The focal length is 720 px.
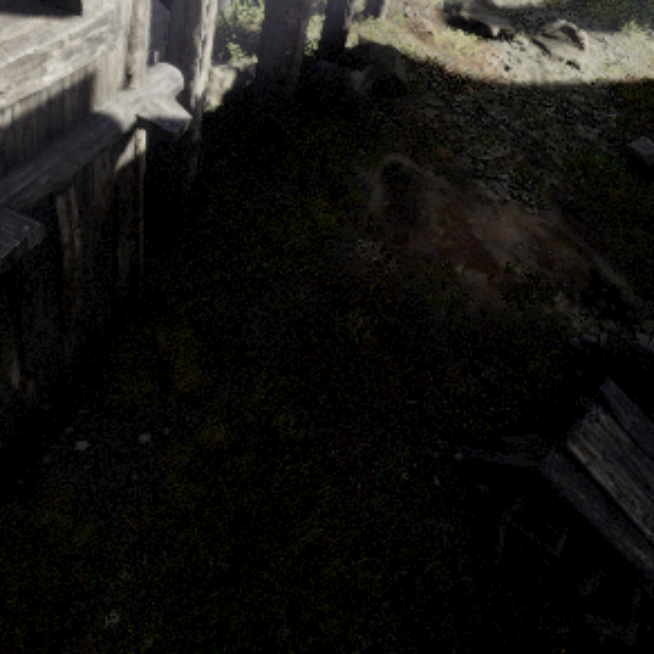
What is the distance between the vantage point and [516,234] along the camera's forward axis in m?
10.5

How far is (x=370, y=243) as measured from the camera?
9.48 metres

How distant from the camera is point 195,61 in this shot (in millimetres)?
7257

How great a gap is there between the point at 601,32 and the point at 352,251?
11080mm

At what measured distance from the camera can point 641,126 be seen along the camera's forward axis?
13.5 meters

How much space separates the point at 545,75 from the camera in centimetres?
1394

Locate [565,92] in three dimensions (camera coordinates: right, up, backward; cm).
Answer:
(482, 474, -1341)

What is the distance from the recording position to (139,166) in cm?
641

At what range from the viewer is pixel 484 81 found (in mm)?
13194

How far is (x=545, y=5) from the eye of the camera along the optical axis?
16.1m

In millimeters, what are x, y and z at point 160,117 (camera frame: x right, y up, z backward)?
(-1293, 1695, -5739)

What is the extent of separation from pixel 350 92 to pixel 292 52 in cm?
174

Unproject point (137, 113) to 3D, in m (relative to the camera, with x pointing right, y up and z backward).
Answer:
(-1.45, 1.71, -5.69)

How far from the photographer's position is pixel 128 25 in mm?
5218
